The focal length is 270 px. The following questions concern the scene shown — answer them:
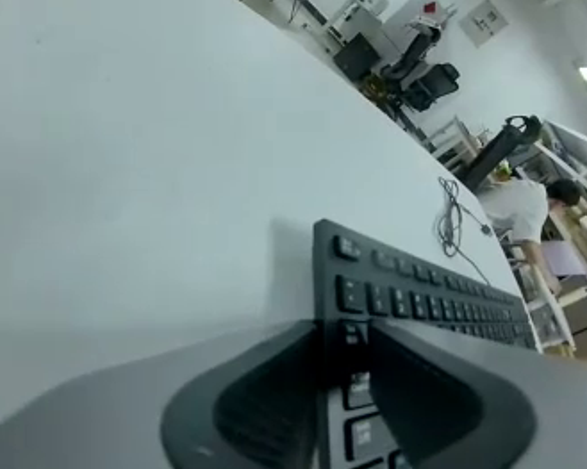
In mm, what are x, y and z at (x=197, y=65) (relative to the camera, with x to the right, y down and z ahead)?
(-70, -114, 161)

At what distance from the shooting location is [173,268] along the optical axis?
108mm

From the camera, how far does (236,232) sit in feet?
0.439

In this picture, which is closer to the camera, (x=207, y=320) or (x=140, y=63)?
(x=207, y=320)

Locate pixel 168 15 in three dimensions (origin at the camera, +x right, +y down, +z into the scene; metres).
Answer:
(-0.103, -0.163, 0.160)

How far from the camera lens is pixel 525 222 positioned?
1.031 metres

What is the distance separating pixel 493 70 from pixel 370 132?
386.6 cm

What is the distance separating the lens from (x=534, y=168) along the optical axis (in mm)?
2826

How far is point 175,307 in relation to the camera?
0.103 meters

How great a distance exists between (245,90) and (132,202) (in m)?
0.125

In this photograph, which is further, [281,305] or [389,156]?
[389,156]

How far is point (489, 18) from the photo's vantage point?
7.182 ft

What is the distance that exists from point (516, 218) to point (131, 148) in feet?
4.977

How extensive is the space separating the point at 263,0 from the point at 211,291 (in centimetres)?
331.8

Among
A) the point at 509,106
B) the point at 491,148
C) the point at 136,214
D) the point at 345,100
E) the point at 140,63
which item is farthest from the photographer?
the point at 509,106

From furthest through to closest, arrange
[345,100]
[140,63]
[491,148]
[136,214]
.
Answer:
[491,148] > [345,100] > [140,63] > [136,214]

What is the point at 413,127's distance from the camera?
331.3 centimetres

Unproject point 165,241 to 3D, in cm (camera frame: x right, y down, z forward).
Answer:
(-5.3, 0.4, 11.0)

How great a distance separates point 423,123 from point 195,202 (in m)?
3.989

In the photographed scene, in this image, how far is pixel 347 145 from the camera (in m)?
0.246

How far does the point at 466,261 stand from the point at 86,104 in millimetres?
405

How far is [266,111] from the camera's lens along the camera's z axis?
18.9 centimetres

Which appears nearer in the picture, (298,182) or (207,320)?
(207,320)
